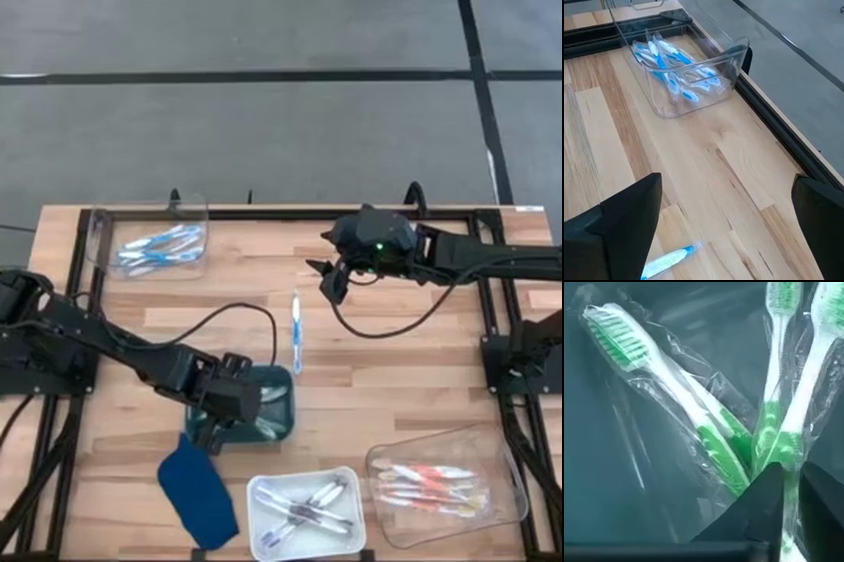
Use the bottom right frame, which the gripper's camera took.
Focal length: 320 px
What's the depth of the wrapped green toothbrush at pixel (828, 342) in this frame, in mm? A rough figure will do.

Its depth is about 97 mm.

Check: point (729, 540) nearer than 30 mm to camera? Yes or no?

No

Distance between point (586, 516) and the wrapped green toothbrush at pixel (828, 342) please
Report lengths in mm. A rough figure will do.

Just about 108 mm.

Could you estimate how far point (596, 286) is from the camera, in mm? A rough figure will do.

About 138 mm from the camera.

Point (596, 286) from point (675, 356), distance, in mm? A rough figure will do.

Estimated: 42 mm.

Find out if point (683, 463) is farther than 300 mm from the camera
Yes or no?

No

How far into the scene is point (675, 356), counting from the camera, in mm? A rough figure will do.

Maybe 155 mm.

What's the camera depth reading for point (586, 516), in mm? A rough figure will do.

131 mm or so.

